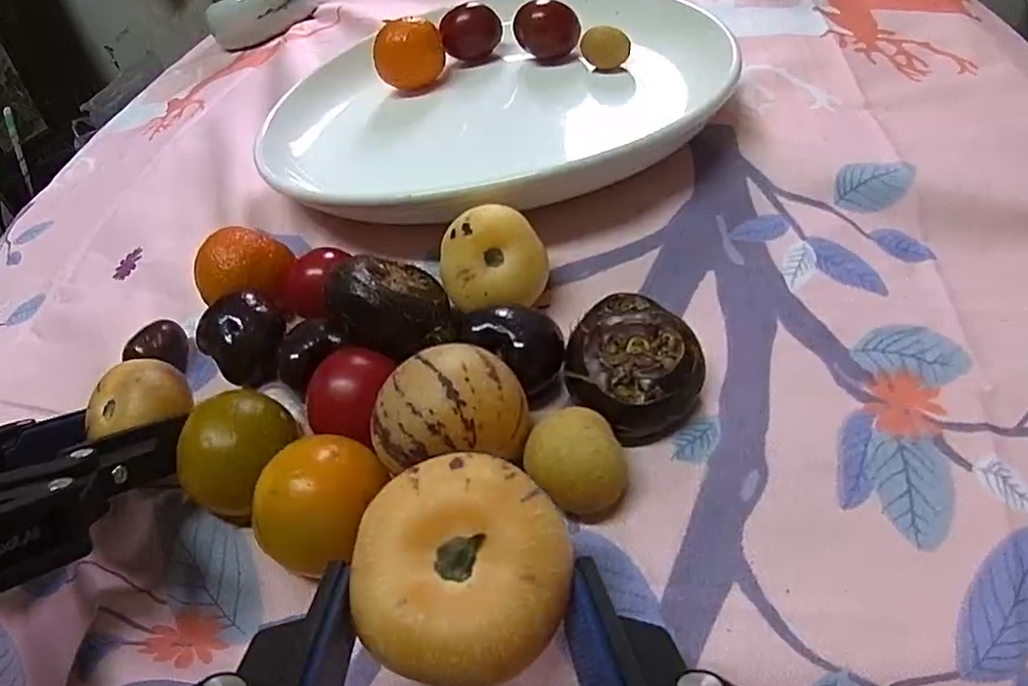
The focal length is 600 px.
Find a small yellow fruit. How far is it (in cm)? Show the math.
Position in the image: (572, 457)
Opposite edges: (541, 420), (618, 501)
Apparent span = sqrt((618 - 541)^2 + (501 - 420)^2) = 112 px
Physical span ≈ 2.9 cm
Distance = focal length * physical span / apparent span = 600 * 2.9 / 112 = 15.5 cm
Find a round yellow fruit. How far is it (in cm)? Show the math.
Position in the image: (459, 589)
Opposite edges: (438, 685), (484, 455)
Apparent span = sqrt((484 - 438)^2 + (685 - 455)^2) = 235 px
Physical span ≈ 4.5 cm
Distance = focal length * physical span / apparent span = 600 * 4.5 / 235 = 11.5 cm
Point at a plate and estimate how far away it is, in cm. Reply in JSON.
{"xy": [513, 130], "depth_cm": 27.1}
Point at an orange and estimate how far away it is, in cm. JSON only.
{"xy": [410, 55], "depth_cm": 30.1}
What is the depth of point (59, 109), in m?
1.27
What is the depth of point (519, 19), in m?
0.29
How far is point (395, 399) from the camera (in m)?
0.15
